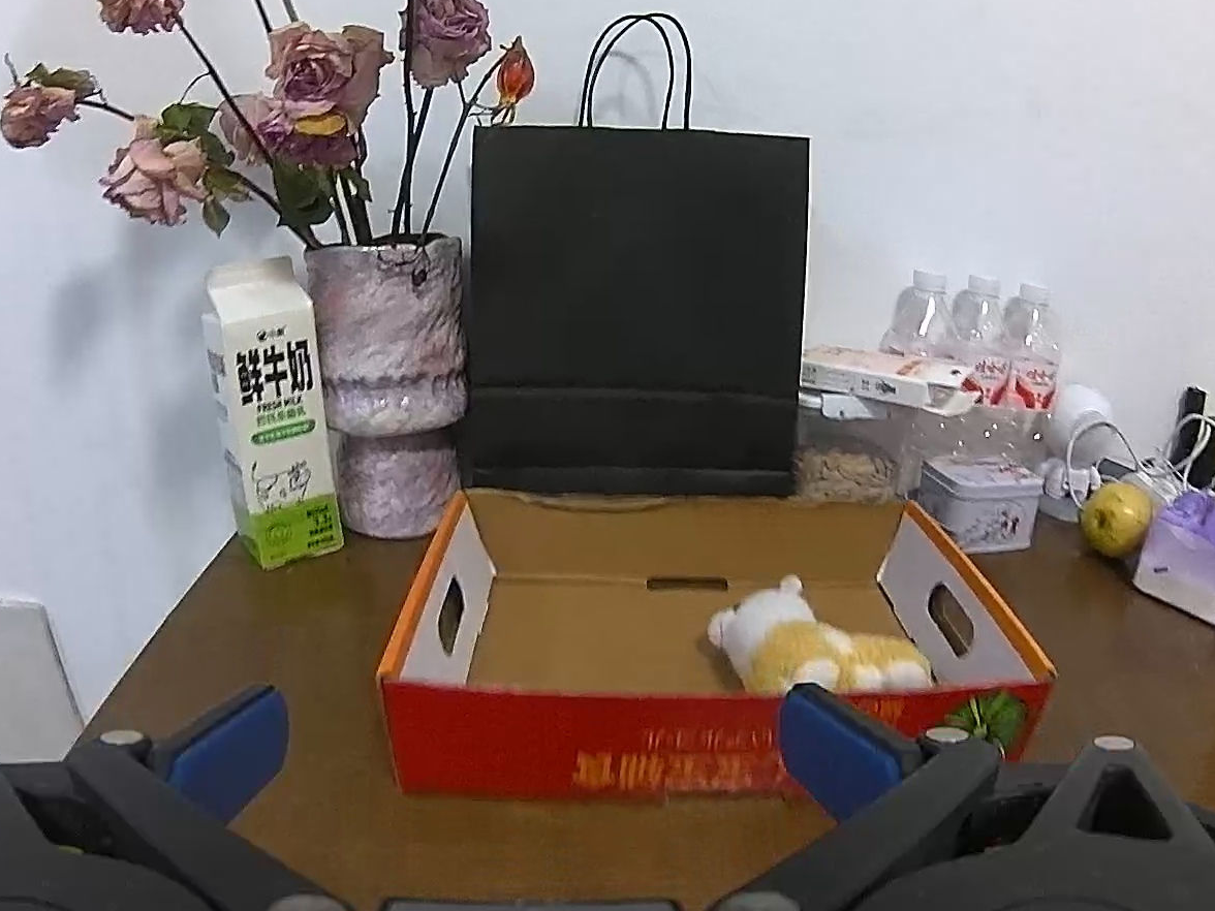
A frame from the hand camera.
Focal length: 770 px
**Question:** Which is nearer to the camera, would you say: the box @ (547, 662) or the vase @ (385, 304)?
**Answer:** the box

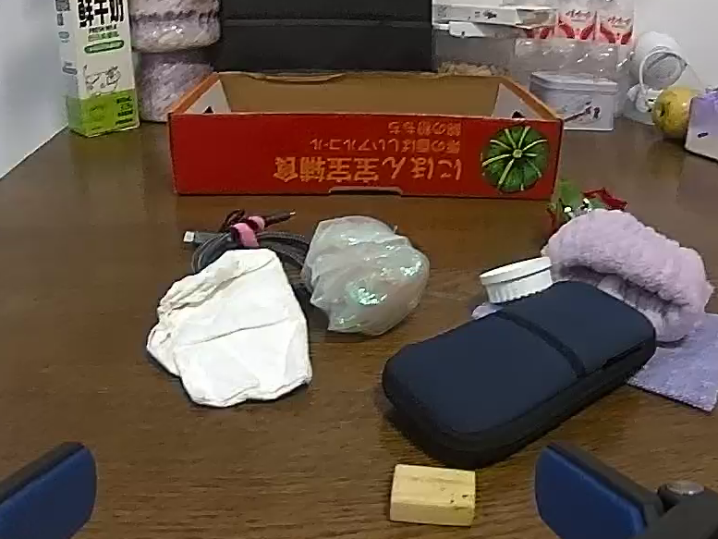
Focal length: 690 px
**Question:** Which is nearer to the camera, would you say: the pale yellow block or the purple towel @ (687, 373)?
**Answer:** the pale yellow block

